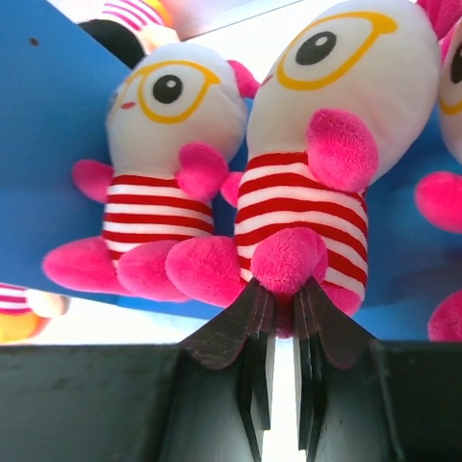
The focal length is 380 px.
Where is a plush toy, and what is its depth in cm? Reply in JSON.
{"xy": [177, 115], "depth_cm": 23.8}
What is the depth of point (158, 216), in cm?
24.1
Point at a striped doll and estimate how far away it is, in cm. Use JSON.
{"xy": [336, 115], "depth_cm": 15.5}
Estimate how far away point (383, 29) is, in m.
0.169
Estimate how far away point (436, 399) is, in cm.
3.0
